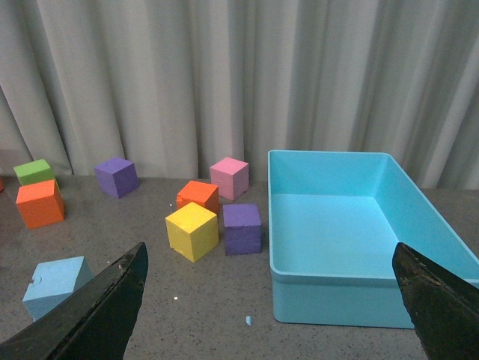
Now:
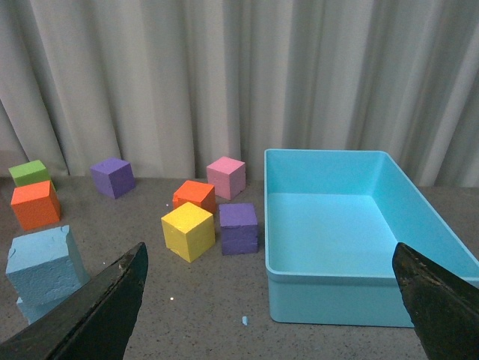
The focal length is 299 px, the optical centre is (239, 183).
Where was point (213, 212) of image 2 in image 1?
[217, 212]
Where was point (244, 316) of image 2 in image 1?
[248, 316]
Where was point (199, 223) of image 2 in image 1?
[203, 223]
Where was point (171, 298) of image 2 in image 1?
[175, 298]
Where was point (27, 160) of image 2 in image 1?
[31, 159]
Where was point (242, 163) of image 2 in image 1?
[246, 164]
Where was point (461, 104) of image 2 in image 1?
[464, 107]
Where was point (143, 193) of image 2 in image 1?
[146, 193]
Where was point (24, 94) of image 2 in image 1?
[29, 93]
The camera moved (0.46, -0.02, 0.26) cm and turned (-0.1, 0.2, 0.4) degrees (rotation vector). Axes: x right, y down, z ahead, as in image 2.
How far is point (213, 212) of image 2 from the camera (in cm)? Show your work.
Same point in image 1: (217, 212)
Lens distortion: small
Without the rotation = (217, 212) rotated by (0.1, -0.2, -0.4) degrees = (216, 212)
Disparity in x = 216 - 213 = 3 px, too small to triangulate
Estimated depth ~ 57.1 cm
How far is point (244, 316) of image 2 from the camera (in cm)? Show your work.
Same point in image 1: (248, 316)
Lens distortion: small
Without the rotation = (248, 316) rotated by (0.1, -0.2, -0.4) degrees = (248, 315)
Disparity in x = 248 - 244 = 4 px, too small to triangulate
Estimated depth ~ 38.8 cm
